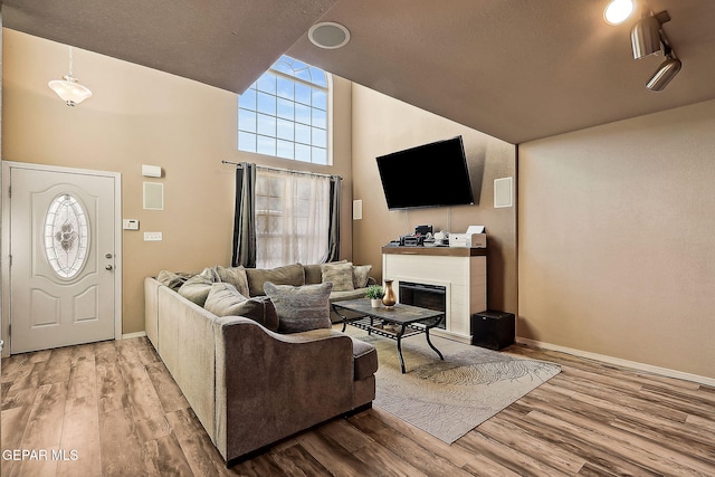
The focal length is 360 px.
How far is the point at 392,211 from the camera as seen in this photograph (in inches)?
228

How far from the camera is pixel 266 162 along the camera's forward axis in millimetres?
5523

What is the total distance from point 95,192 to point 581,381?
17.6 feet

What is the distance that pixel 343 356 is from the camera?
2434mm

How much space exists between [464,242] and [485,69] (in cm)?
229

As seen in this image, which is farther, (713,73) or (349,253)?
(349,253)

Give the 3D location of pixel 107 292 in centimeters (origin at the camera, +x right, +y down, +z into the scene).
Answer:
(-296, 64, 429)

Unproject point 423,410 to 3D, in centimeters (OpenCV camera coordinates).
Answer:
(47, 122, 256)

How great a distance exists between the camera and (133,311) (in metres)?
4.44

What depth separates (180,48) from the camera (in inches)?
75.0

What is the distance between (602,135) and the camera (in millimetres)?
3553

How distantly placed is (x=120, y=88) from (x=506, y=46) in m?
4.43

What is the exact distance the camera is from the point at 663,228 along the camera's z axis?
3229mm

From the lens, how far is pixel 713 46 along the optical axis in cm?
216

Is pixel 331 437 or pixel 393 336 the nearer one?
pixel 331 437

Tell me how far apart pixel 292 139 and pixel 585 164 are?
419cm

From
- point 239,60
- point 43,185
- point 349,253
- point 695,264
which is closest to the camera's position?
point 239,60

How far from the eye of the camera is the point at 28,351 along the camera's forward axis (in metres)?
3.84

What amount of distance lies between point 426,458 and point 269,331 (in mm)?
1148

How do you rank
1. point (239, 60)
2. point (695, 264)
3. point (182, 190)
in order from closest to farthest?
point (239, 60), point (695, 264), point (182, 190)

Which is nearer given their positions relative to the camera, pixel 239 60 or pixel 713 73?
pixel 239 60

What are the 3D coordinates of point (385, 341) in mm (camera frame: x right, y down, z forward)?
(329, 1187, 4180)

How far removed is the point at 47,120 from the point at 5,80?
49 centimetres
